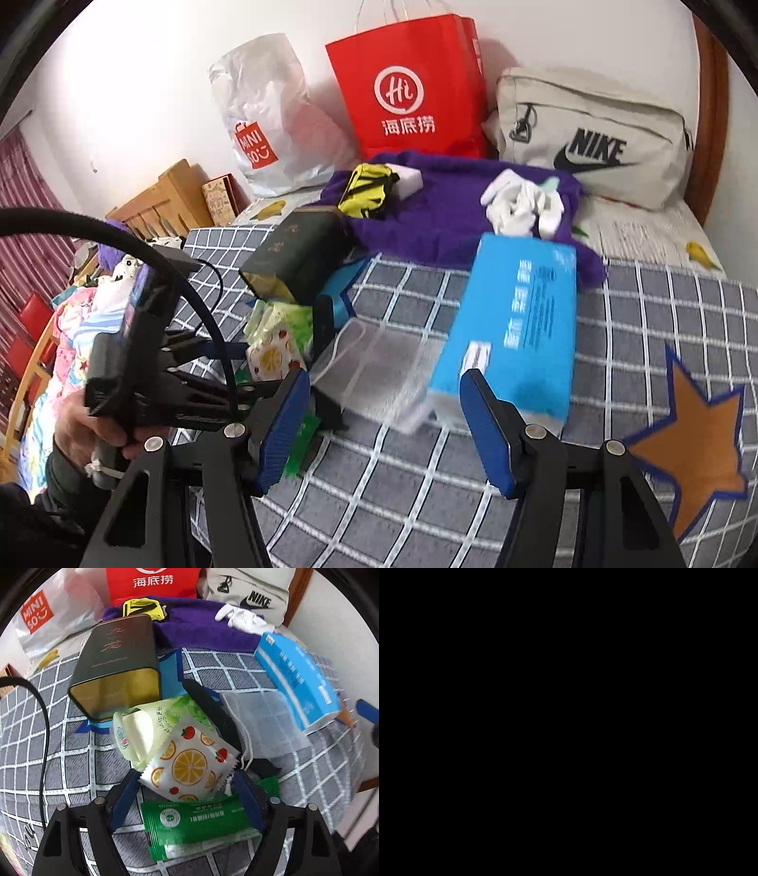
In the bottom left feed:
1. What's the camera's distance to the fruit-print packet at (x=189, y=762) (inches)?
4 inches
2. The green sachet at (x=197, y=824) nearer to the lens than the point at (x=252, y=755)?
yes
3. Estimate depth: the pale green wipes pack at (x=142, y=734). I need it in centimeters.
11 centimeters
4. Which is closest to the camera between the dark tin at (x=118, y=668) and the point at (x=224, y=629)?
the dark tin at (x=118, y=668)
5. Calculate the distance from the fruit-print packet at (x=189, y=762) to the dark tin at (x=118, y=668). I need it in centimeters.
9 centimeters
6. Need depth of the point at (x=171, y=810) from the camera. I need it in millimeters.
106 millimeters
